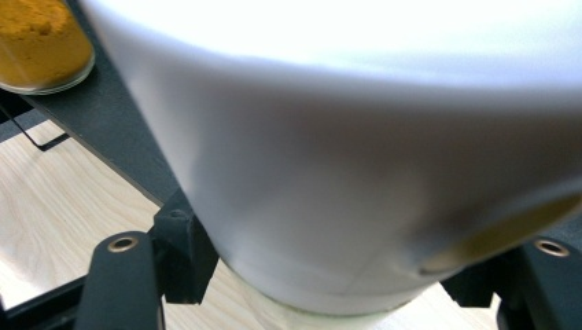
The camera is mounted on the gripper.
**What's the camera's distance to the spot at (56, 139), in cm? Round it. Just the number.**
47

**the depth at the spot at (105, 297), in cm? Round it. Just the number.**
5

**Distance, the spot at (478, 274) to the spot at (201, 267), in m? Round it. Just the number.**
0.07

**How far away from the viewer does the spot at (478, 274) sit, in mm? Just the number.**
71

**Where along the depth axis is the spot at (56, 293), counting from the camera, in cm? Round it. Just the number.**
6

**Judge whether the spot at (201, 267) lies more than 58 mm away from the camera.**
yes

